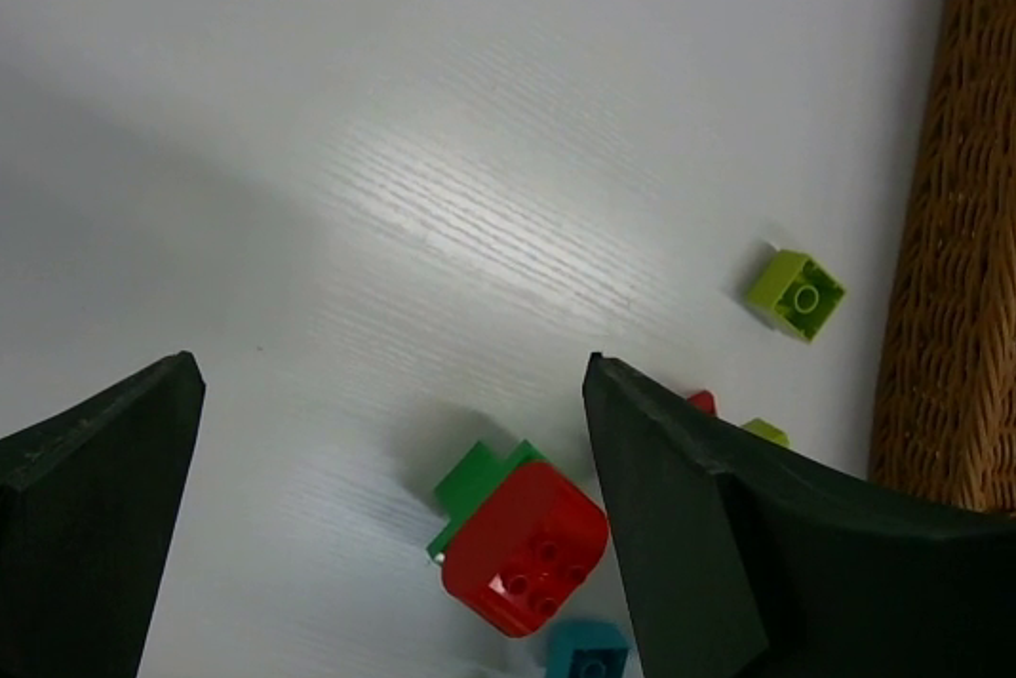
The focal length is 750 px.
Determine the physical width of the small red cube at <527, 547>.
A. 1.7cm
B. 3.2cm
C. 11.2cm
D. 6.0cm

D

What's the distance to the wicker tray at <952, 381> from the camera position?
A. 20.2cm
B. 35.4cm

B

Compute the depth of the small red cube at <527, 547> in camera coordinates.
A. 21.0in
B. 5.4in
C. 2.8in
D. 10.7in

D

